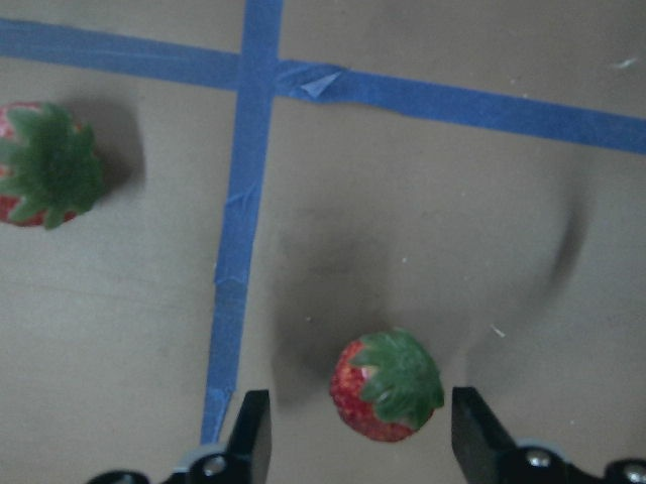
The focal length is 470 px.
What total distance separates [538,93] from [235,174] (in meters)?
0.09

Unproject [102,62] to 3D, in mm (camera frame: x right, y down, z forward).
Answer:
(-61, -50, 128)

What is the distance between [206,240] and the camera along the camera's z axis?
143 millimetres

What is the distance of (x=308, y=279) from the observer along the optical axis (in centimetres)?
14.8

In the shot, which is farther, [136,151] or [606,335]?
[606,335]

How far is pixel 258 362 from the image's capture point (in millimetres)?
156

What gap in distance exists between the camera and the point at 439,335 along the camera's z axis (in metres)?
0.15

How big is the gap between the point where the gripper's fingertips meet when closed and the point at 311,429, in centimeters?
1.9

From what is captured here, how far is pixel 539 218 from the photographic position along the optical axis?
0.14 meters

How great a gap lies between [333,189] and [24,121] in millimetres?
81

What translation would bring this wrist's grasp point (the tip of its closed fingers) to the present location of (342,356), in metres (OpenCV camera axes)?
(-0.007, -0.023, -0.018)

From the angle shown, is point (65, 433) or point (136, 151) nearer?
point (136, 151)

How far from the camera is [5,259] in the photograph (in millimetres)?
143

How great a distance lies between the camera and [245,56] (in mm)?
129

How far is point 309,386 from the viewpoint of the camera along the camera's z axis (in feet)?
0.52

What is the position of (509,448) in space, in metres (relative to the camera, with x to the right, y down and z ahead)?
(0.046, 0.051, 0.115)

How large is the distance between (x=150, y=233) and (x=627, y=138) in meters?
0.14

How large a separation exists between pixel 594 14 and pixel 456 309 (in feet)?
0.31

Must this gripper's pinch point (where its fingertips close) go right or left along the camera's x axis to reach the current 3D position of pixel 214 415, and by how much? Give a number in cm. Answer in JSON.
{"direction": "left", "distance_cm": 5.0}

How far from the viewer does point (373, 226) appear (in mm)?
144

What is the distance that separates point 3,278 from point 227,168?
0.08 meters

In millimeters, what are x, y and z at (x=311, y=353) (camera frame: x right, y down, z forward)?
(-4, 37, 156)

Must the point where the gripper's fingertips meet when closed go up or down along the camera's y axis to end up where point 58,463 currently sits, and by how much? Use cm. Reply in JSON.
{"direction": "down", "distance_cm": 2.0}

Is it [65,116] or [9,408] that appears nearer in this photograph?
[65,116]

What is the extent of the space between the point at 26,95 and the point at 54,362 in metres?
0.08
